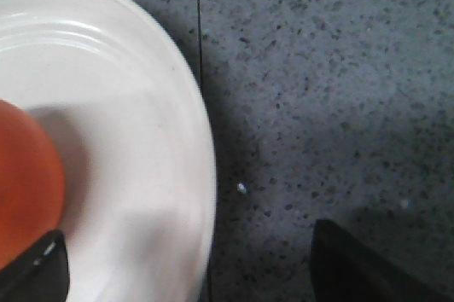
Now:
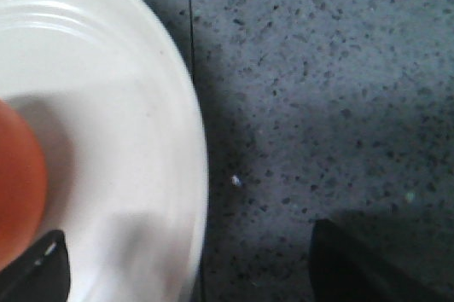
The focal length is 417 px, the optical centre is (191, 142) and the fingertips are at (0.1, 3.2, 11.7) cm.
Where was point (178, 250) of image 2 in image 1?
[187, 251]
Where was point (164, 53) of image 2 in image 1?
[175, 69]
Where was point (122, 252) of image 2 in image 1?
[134, 253]
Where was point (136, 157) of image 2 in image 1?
[148, 165]
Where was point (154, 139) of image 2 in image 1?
[164, 148]
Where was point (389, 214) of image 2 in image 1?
[385, 220]
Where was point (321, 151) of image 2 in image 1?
[321, 160]
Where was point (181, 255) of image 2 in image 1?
[190, 256]
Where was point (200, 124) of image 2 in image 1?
[209, 134]
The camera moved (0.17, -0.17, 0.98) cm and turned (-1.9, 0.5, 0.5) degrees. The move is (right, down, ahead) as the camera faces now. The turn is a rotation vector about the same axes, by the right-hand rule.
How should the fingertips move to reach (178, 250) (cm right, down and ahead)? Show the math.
In image 1: (187, 251)
Lens distortion: small
With the camera's turn undone = (187, 251) rotated by (1.9, -0.5, -0.5) degrees = (184, 236)
Disparity in y = 236 − 250 = -14 px
Pixels from centre = 236 − 142 = 94 px
Depth = (focal length × move down − pixels from centre × move ahead) ÷ disparity = (417 × (-0.17) − 94 × 0.98) ÷ (-14) = (-70.89 − 92.12) ÷ (-14) = -163.01 ÷ (-14) = 11.6 cm
Right of the camera = (x − centre x) × depth ÷ focal length = (178 − 191) × 11.6 ÷ 417 = -0.4 cm
Down from the camera = (y − centre y) × depth ÷ focal length = (250 − 142) × 11.6 ÷ 417 = 3.0 cm
Offset = (right, down, depth) − fingertips = (-0.4, 3.0, 11.6) − (0.1, 3.2, 11.7) = (-0.5, -0.2, -0.1) cm
Would closing now pinch that exact spot? yes
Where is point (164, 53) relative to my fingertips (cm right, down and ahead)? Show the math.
In image 1: (175, 69)
Lens distortion: small
With the camera's turn undone = (175, 69) rotated by (1.9, -0.5, -0.5) degrees = (171, 55)
Disparity in x = 171 − 164 = 7 px, too small to triangulate
Depth ≈ 13.3 cm
Right of the camera = (x − centre x) × depth ÷ focal length = (164 − 191) × 13.3 ÷ 417 = -0.9 cm
Down from the camera = (y − centre y) × depth ÷ focal length = (53 − 142) × 13.3 ÷ 417 = -2.8 cm
Offset = (right, down, depth) − fingertips = (-0.9, -2.8, 13.3) − (0.1, 3.2, 11.7) = (-1.0, -6.0, 1.6) cm
Would closing now pinch that exact spot? no
